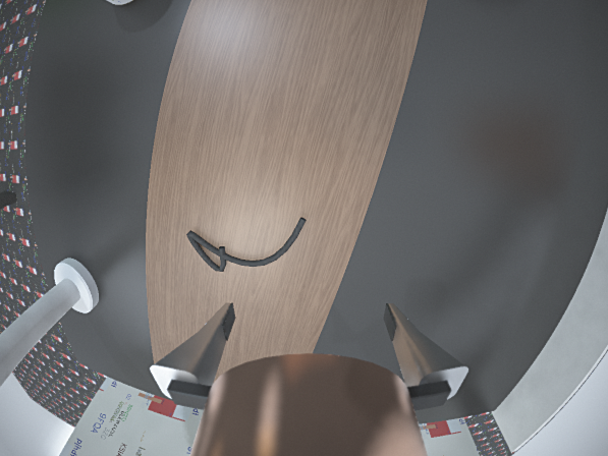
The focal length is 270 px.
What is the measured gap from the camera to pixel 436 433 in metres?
0.517

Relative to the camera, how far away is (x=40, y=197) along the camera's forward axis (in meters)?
0.277

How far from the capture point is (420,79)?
228mm

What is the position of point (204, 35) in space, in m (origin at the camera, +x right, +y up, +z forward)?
(-0.102, 0.195, 0.215)

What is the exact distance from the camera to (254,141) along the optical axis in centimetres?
25.5

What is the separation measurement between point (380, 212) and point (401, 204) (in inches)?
0.97

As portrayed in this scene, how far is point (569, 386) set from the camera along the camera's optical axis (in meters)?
0.264

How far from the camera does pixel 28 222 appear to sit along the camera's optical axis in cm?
124.7

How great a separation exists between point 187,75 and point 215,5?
0.082 metres

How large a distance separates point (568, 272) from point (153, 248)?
0.635 metres

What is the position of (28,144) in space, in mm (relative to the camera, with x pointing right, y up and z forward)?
(-421, 126, 248)

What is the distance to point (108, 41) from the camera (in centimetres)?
21.0

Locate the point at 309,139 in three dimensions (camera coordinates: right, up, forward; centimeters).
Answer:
(0.5, 8.5, 25.3)

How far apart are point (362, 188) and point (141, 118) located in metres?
0.251

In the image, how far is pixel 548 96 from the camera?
0.712 ft

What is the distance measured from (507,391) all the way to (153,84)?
82.0cm

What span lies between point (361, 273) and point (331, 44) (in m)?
0.245

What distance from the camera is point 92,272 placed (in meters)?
0.316
